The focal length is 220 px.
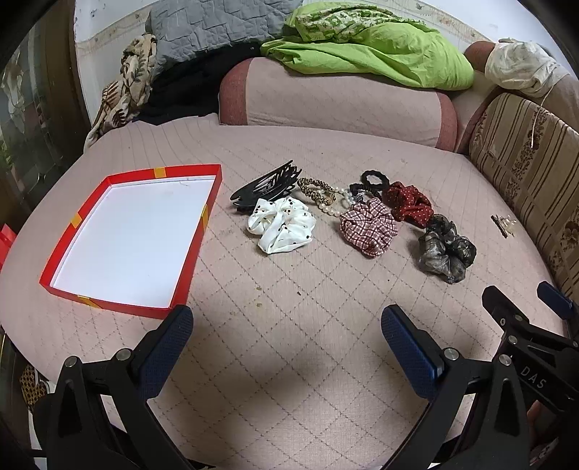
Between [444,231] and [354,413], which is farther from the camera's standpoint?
[444,231]

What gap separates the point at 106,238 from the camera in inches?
10.08

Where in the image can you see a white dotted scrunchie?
[280,226]

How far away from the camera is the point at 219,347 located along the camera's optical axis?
0.605ft

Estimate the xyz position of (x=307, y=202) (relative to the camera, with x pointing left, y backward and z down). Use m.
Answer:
(-0.030, -0.337, -0.060)

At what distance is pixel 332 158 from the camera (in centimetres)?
43.1

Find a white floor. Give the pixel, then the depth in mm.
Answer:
[135,241], 257 mm

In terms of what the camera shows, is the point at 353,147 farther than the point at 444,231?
Yes

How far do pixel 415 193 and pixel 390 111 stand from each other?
38.4cm

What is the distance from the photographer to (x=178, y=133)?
51.5 centimetres

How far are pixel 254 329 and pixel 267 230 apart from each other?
0.108 meters

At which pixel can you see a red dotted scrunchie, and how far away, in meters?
(406, 204), 0.308 meters

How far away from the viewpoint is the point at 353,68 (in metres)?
0.470

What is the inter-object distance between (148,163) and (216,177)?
0.788 ft

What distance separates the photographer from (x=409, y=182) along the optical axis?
39.4 cm

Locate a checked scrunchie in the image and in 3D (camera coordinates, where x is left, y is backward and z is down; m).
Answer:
(369,226), at (-0.102, -0.264, -0.019)

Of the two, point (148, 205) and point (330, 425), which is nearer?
point (330, 425)

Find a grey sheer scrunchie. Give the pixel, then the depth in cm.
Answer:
[447,249], 23.5 cm

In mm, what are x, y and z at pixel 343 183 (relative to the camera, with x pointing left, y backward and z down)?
(-99, -376, -103)

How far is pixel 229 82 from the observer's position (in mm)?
527

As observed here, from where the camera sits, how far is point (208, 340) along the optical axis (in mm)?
188

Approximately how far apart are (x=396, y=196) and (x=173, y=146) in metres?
0.515
